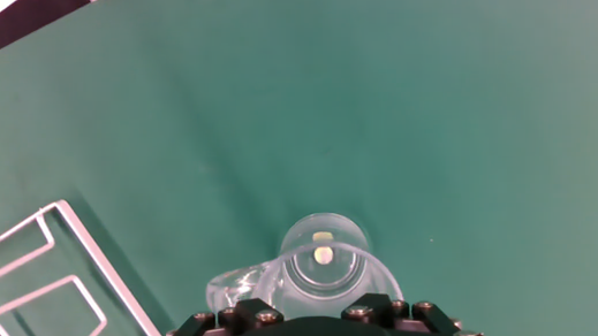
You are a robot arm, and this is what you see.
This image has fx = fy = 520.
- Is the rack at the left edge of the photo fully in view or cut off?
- It is cut off by the edge of the photo.
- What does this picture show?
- A clear, see-through vessel sits at a dark gripper over a green surface, with part of a pale wire rack at the left.
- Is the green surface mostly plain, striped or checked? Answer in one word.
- Plain
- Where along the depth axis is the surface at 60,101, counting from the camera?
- 42.6 cm or so.
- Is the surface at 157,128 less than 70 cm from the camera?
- Yes.
